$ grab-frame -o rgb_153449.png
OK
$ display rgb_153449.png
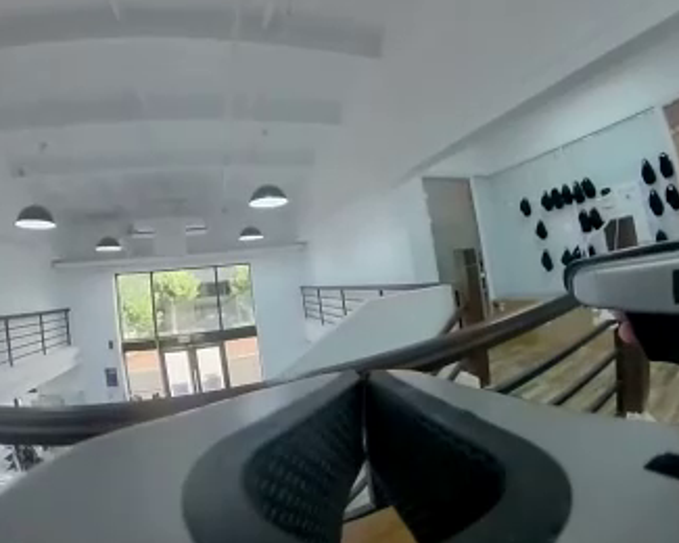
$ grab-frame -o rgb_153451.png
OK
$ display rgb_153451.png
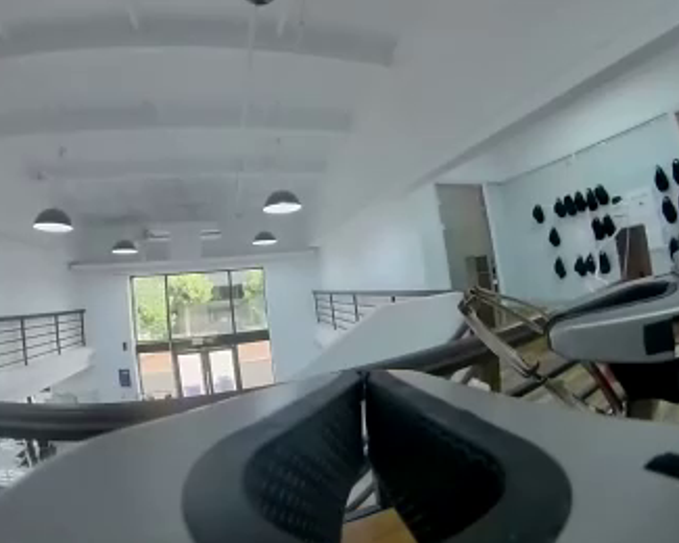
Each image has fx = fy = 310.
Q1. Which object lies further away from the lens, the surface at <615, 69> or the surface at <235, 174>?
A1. The surface at <235, 174>.

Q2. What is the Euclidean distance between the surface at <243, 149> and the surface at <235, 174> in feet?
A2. Around 2.0ft.

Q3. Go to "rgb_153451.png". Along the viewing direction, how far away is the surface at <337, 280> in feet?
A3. The camera is 19.9ft from the surface at <337, 280>.

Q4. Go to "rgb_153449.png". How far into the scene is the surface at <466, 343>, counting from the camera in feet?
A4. Depth: 2.7ft.

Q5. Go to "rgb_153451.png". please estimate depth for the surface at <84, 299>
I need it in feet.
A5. It's 19.5ft away.

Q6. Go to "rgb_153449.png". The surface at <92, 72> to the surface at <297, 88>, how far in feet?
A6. Estimated: 8.2ft.

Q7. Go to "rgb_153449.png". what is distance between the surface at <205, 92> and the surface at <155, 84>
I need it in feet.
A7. It comes to 2.1ft.

